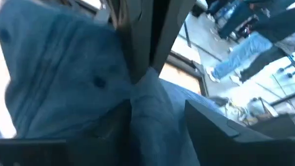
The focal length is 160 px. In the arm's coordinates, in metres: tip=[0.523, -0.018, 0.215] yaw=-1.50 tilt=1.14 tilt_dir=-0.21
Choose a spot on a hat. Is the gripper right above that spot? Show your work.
Hat: at (53, 73)
Where the gripper would land: (159, 106)
Offset right in the image ≈ -0.068 m
Offset up in the image ≈ 0.005 m
Image right, in the arm's axes = (cos(yaw), sin(yaw)) = (cos(-1.50), sin(-1.50)) = (0.071, -0.997)
Image up, in the arm's axes = (-sin(yaw), cos(yaw)) = (0.997, 0.071)
Move = offset right × image right + offset up × image up = -0.068 × (0.071, -0.997) + 0.005 × (0.997, 0.071) = (0.000, 0.068) m
Goal = tip + move = (0.523, -0.018) + (0.000, 0.068) = (0.523, 0.050) m
Distance to move = √(0.000² + 0.068²) = 0.068 m
Lined up (within 0.02 m)? 0.068 ≥ 0.02, so no
